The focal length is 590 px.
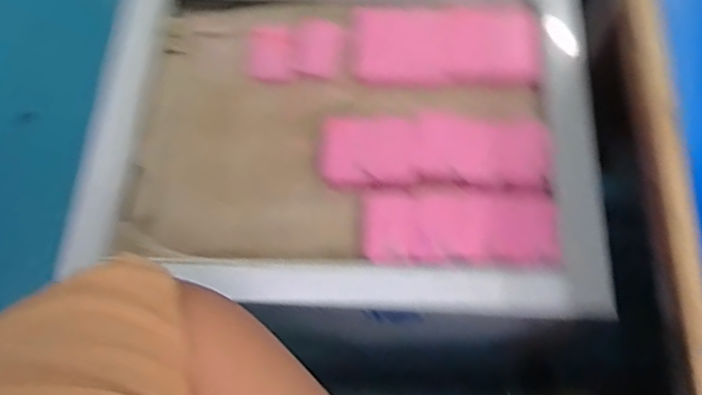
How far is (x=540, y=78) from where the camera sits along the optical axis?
2.060 ft

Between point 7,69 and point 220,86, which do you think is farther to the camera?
point 7,69

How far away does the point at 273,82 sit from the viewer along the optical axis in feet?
2.113

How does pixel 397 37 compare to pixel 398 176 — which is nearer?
pixel 398 176

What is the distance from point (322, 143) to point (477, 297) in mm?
223

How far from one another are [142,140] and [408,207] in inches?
11.30

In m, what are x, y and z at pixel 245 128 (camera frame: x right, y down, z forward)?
(-0.111, -0.073, 0.624)

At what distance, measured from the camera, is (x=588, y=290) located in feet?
1.662

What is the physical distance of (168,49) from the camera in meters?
0.667

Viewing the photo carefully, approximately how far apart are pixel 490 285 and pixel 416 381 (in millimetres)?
608

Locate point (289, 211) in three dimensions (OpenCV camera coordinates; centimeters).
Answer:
(-6.3, 1.4, 60.8)

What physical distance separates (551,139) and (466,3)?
7.58 inches

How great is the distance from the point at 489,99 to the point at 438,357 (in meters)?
0.573

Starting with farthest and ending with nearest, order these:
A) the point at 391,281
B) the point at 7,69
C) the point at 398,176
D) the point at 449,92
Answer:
1. the point at 7,69
2. the point at 449,92
3. the point at 398,176
4. the point at 391,281

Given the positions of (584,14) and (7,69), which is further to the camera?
(7,69)

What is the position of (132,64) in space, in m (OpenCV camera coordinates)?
(-0.238, -0.145, 0.648)

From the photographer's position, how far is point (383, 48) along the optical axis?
670 millimetres

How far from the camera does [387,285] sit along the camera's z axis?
1.739 ft

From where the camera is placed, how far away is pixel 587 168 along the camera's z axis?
571mm

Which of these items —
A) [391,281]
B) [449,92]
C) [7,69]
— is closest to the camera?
[391,281]

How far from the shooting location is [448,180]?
23.04 inches

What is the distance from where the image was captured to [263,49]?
2.159 ft

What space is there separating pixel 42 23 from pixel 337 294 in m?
1.701
